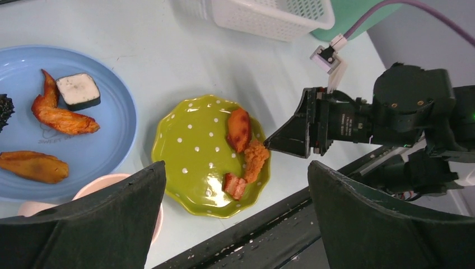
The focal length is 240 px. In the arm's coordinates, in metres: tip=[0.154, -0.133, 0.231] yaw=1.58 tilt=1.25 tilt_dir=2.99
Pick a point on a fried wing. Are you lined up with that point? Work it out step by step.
Fried wing: at (73, 123)
Going straight down, the gripper lands at: (172, 195)
Gap right in the image ≈ -0.130 m
Gap up in the image ≈ 0.080 m
Image right, in the arm's axes = (cos(yaw), sin(yaw)) = (cos(1.58), sin(1.58)) = (-0.009, 1.000)
Image up, in the arm's axes = (-sin(yaw), cos(yaw)) = (-1.000, -0.009)
Move = gap right × image right + gap up × image up = -0.130 × (-0.009, 1.000) + 0.080 × (-1.000, -0.009) = (-0.079, -0.131) m
Target = tip + move = (0.154, -0.133) + (-0.079, -0.131) = (0.075, -0.264) m
Length of the move = √((-0.079)² + (-0.131)²) = 0.153 m
Lined up (within 0.02 m)? 0.153 ≥ 0.02, so no
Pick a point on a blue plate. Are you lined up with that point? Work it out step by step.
Blue plate: at (94, 152)
Going straight down, the gripper lands at: (172, 195)
Gap right in the image ≈ -0.104 m
Gap up in the image ≈ 0.052 m
Image right, in the arm's axes = (cos(yaw), sin(yaw)) = (cos(1.58), sin(1.58)) = (-0.009, 1.000)
Image up, in the arm's axes = (-sin(yaw), cos(yaw)) = (-1.000, -0.009)
Move = gap right × image right + gap up × image up = -0.104 × (-0.009, 1.000) + 0.052 × (-1.000, -0.009) = (-0.051, -0.104) m
Target = tip + move = (0.154, -0.133) + (-0.051, -0.104) = (0.103, -0.237) m
Length of the move = √((-0.051)² + (-0.104)²) = 0.116 m
Lined up (within 0.02 m)? 0.116 ≥ 0.02, so no
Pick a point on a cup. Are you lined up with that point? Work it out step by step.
Cup: at (30, 207)
Going straight down, the gripper lands at: (172, 195)
Gap right in the image ≈ -0.138 m
Gap up in the image ≈ -0.021 m
Image right, in the arm's axes = (cos(yaw), sin(yaw)) = (cos(1.58), sin(1.58)) = (-0.009, 1.000)
Image up, in the arm's axes = (-sin(yaw), cos(yaw)) = (-1.000, -0.009)
Move = gap right × image right + gap up × image up = -0.138 × (-0.009, 1.000) + (-0.021) × (-1.000, -0.009) = (0.022, -0.138) m
Target = tip + move = (0.154, -0.133) + (0.022, -0.138) = (0.176, -0.271) m
Length of the move = √(0.022² + (-0.138)²) = 0.140 m
Lined up (within 0.02 m)? 0.140 ≥ 0.02, so no
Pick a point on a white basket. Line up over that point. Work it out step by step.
White basket: at (279, 19)
Going straight down, the gripper lands at: (172, 195)
Gap right in the image ≈ 0.155 m
Gap up in the image ≈ 0.315 m
Image right, in the arm's axes = (cos(yaw), sin(yaw)) = (cos(1.58), sin(1.58)) = (-0.009, 1.000)
Image up, in the arm's axes = (-sin(yaw), cos(yaw)) = (-1.000, -0.009)
Move = gap right × image right + gap up × image up = 0.155 × (-0.009, 1.000) + 0.315 × (-1.000, -0.009) = (-0.316, 0.152) m
Target = tip + move = (0.154, -0.133) + (-0.316, 0.152) = (-0.162, 0.019) m
Length of the move = √((-0.316)² + 0.152²) = 0.351 m
Lined up before the move (within 0.02 m)? 0.351 ≥ 0.02, so no
